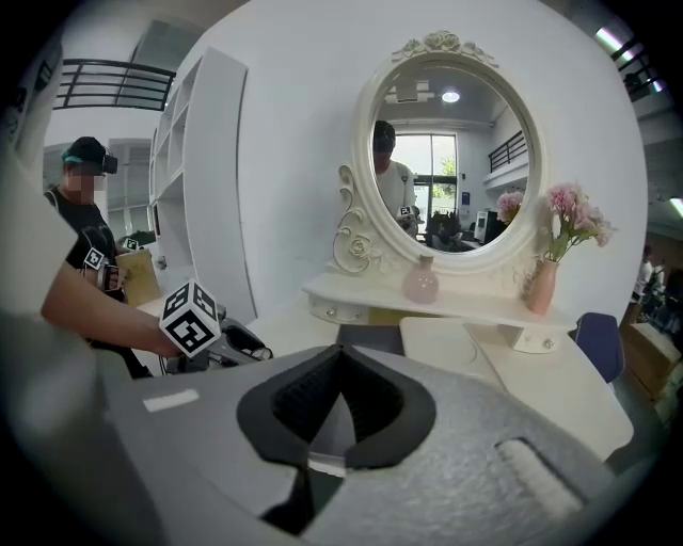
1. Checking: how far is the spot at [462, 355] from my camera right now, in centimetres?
20.6cm
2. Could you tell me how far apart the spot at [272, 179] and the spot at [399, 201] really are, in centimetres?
46.3cm
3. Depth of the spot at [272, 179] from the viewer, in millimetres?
537mm
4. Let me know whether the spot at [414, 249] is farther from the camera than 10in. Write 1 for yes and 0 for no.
1
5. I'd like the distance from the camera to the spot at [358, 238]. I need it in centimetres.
44.2cm
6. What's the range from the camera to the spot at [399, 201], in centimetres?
39.3cm
